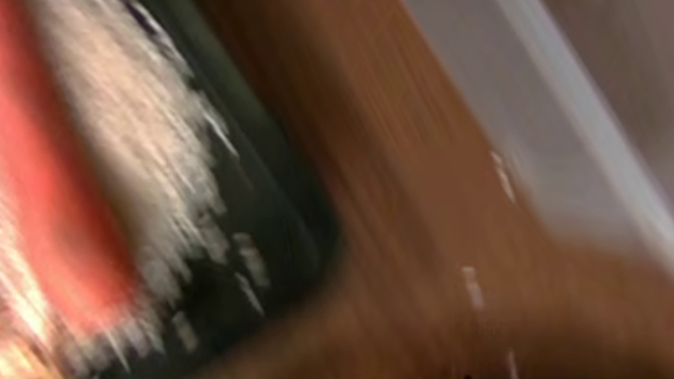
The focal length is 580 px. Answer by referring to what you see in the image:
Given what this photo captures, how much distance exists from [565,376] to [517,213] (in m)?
0.077

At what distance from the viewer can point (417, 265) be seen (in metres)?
0.243

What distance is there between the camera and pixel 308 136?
0.791 feet

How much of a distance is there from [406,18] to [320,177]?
76 millimetres

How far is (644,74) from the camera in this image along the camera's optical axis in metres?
0.259

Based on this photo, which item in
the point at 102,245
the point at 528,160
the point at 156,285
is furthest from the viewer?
the point at 528,160

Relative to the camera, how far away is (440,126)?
0.812 ft

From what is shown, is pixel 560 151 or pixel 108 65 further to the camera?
pixel 560 151

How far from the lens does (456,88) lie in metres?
0.249

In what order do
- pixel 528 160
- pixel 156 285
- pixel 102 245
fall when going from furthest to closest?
1. pixel 528 160
2. pixel 156 285
3. pixel 102 245

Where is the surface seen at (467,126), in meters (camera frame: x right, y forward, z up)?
(0.057, 0.249, 0.027)

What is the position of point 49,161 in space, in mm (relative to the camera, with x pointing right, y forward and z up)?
(-96, 207, 9)

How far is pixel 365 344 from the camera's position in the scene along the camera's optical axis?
0.783 feet

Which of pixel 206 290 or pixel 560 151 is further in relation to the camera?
pixel 560 151

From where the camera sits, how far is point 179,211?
0.229 meters

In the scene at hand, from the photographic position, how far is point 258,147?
0.233m

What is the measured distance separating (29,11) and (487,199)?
0.186m

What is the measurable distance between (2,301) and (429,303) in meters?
0.160

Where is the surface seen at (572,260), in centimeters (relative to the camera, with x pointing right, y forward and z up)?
(10.6, 25.1, -3.2)

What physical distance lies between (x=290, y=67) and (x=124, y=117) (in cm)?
6.6

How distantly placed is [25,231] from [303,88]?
11.2cm

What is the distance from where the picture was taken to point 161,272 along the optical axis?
0.227 meters

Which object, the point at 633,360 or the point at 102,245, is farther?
the point at 633,360
